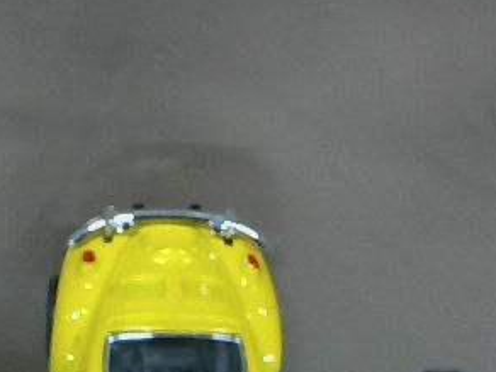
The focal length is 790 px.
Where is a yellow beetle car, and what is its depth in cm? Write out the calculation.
Location: (163, 303)
Edges: (50, 364), (281, 364)
Span in pixels = 281 - 50 = 231 px
Physical span ≈ 4.4 cm
Depth = focal length * physical span / span in pixels = 790 * 4.4 / 231 = 15.0 cm
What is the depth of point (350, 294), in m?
0.18
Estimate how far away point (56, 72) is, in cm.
16.8
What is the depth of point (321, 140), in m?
0.17
